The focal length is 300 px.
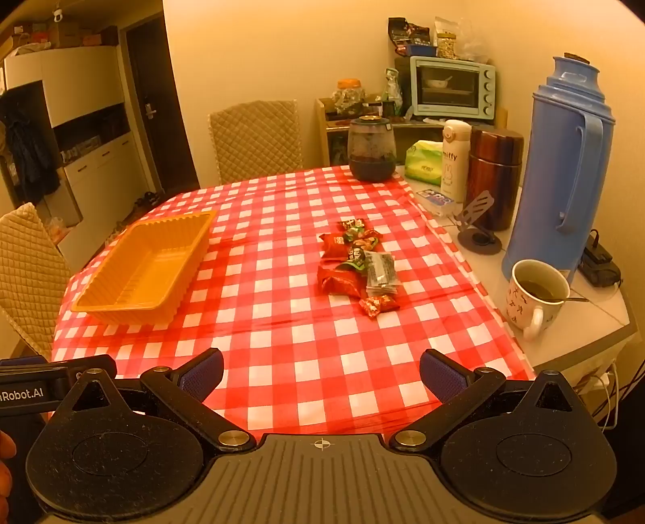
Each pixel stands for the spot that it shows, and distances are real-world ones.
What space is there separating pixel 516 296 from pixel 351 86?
1308 mm

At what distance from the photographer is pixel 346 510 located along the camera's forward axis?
0.038m

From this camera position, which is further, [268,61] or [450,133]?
[268,61]

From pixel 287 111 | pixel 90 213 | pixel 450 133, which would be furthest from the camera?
pixel 90 213

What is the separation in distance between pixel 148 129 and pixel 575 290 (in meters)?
3.741

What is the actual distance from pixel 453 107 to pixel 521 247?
3.732ft

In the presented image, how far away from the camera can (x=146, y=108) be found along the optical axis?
2531 mm

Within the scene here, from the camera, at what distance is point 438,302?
0.394 m

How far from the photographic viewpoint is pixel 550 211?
0.305 m

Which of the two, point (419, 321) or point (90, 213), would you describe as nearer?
point (419, 321)

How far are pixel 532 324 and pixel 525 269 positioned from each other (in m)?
0.097

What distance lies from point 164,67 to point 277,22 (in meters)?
2.103

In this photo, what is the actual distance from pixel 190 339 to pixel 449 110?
141.0 centimetres

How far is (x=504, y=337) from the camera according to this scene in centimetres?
32.7

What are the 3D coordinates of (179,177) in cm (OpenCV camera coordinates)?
(-167.0, -117.6, 310.6)

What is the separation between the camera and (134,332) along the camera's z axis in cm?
40.4

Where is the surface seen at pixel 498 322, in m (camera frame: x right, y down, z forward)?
(0.233, 0.059, 0.349)

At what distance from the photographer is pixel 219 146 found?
127.5cm

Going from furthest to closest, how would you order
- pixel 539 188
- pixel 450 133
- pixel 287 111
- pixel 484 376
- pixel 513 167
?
pixel 287 111, pixel 450 133, pixel 513 167, pixel 539 188, pixel 484 376

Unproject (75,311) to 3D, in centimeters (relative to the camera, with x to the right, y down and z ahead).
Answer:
(-40.2, 5.4, 36.4)

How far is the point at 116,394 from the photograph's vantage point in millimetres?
63

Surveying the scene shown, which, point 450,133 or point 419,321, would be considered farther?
point 450,133

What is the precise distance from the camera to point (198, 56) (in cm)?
117.0
